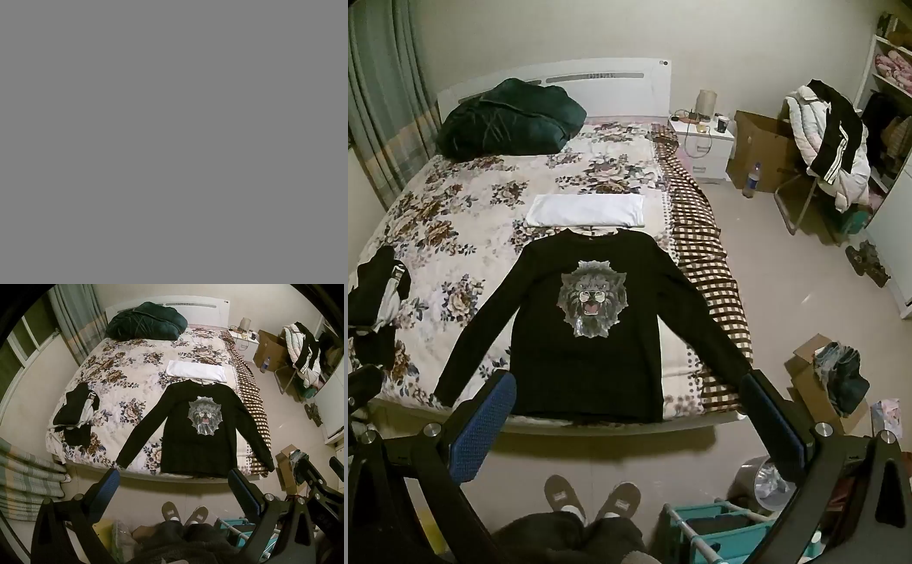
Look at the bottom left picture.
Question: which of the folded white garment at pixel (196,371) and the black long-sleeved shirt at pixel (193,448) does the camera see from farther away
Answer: the folded white garment

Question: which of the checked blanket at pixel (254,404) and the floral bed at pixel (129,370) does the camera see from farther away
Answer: the floral bed

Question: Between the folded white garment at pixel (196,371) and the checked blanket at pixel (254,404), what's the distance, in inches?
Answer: approx. 18.7 inches

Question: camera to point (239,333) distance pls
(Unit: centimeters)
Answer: approx. 131.4 centimeters

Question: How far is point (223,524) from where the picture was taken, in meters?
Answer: approx. 0.765 meters

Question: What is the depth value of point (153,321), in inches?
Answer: approx. 41.8 inches

